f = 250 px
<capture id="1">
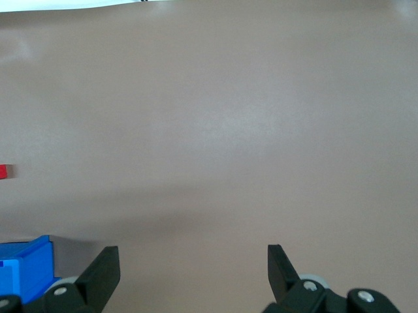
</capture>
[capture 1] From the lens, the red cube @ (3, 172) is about 0.648 metres away.
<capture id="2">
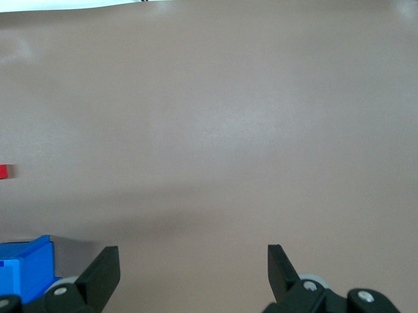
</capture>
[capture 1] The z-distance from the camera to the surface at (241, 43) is 0.653 metres.
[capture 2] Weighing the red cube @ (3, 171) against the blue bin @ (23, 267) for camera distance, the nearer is the blue bin.
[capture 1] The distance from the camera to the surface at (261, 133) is 0.663 metres.
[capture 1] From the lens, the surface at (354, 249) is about 0.679 metres away.
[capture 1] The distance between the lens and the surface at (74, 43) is 0.646 metres.
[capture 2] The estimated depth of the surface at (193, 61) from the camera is 0.653 metres.
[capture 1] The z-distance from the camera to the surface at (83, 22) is 0.644 metres.
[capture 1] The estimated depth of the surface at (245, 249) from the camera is 0.674 metres.
